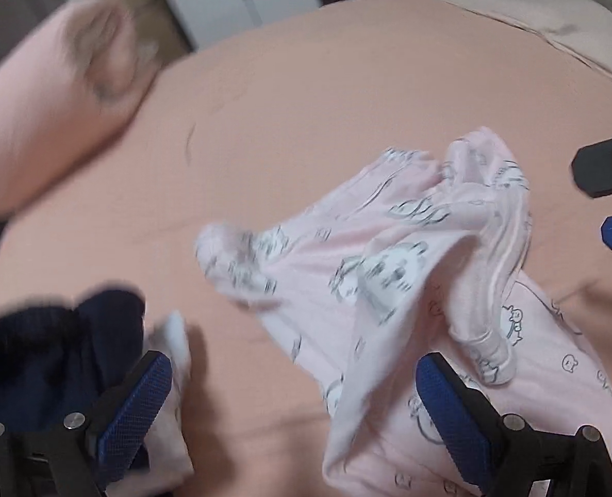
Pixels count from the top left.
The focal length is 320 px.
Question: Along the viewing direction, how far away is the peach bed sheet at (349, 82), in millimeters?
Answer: It's about 485 mm away.

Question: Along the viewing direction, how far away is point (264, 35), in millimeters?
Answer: It's about 882 mm away.

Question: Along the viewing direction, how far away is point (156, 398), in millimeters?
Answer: It's about 94 mm away.

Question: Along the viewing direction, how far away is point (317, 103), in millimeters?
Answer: It's about 460 mm away.

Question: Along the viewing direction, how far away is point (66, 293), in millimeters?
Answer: It's about 362 mm away.

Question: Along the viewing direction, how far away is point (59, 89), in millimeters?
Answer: It's about 460 mm away.

